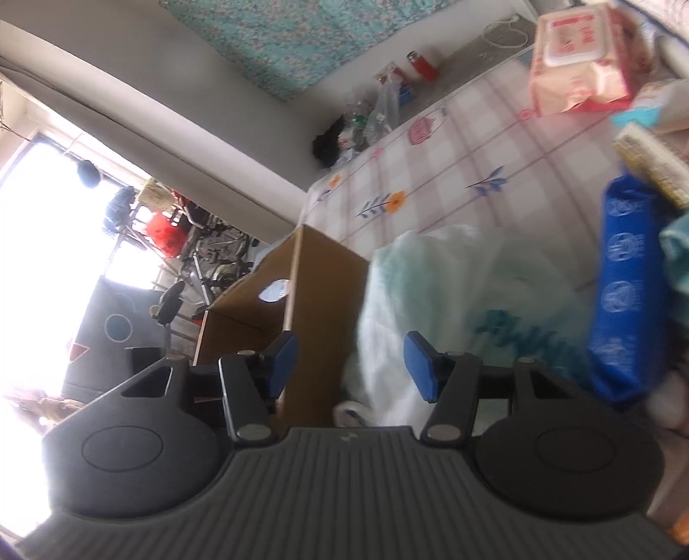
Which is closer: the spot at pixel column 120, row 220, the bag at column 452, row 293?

Looks like the bag at column 452, row 293.

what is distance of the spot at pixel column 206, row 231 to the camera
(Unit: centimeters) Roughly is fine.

Roughly 185 centimeters.

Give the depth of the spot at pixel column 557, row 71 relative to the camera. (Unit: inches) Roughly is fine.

9 inches.

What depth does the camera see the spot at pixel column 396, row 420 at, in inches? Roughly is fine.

Roughly 6 inches from the viewpoint.

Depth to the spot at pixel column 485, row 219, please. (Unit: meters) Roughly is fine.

Roughly 0.31 meters.

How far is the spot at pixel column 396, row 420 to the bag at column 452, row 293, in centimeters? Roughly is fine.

About 8 centimeters.

